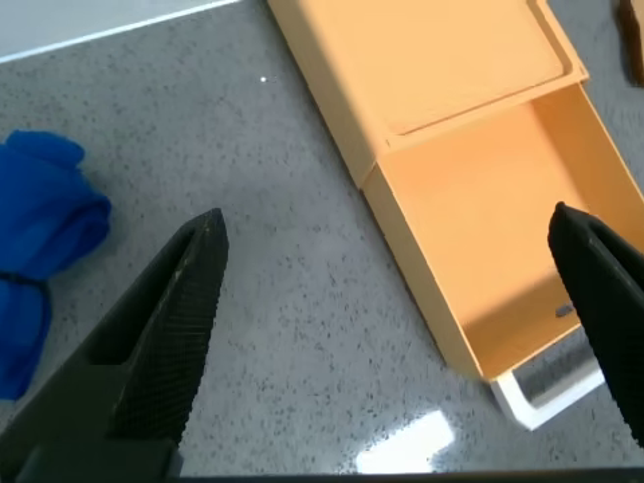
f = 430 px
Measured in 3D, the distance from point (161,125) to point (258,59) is 0.101 m.
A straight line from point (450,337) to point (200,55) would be 0.307 m long.
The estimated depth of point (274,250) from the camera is 0.345 m.
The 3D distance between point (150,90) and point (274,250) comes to 0.166 m.
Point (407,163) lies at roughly 0.373 m from the camera.
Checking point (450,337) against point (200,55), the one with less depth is point (450,337).
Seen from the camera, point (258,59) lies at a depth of 0.380 m.
